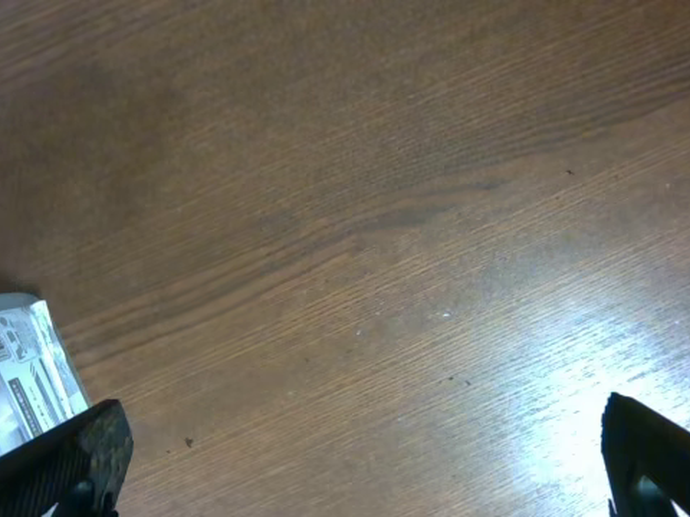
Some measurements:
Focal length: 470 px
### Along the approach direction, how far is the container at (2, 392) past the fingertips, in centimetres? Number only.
8.9

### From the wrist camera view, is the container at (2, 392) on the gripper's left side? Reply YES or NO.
YES

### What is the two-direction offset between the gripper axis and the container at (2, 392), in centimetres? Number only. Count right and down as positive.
[-15.5, 6.9]

